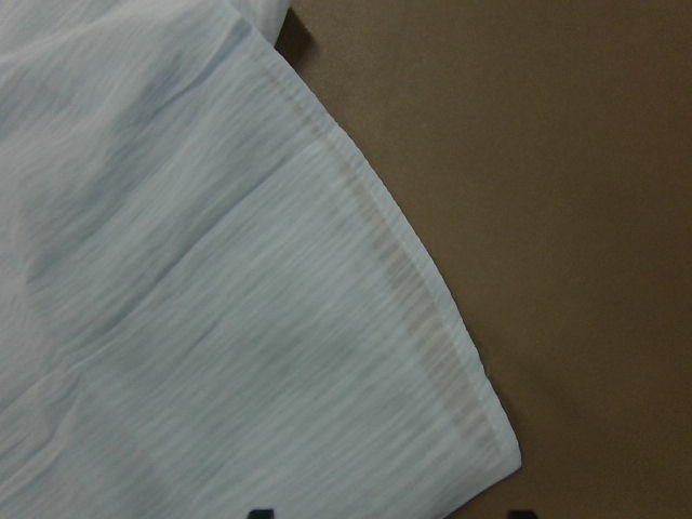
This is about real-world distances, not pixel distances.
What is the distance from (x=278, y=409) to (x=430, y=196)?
105 mm

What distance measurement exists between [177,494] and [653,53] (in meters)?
0.258

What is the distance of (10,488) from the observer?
0.212 metres

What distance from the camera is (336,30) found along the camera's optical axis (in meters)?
0.228

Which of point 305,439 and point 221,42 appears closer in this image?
point 305,439

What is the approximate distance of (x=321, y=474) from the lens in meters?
0.189

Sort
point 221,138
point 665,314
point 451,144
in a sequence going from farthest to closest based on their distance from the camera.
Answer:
point 221,138 → point 451,144 → point 665,314

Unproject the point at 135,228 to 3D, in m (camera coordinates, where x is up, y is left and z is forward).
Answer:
(0.013, 0.096, 0.227)

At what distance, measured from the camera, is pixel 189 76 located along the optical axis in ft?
0.775

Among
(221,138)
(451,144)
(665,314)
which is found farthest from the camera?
(221,138)

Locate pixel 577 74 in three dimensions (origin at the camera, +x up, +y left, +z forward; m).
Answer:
(0.074, -0.093, 0.202)

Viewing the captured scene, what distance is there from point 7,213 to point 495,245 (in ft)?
0.749

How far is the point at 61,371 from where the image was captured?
218 millimetres

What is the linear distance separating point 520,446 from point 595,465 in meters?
0.025

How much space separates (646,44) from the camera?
0.653 ft

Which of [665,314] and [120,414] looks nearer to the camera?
[665,314]

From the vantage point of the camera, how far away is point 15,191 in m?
0.243

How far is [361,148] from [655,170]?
11.4cm

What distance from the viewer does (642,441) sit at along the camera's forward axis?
17.1 centimetres

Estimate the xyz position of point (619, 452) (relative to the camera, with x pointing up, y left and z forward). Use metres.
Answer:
(-0.067, -0.094, 0.172)

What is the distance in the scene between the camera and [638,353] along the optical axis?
0.582 ft

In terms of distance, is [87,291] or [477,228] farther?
[87,291]

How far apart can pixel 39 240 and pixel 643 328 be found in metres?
0.259
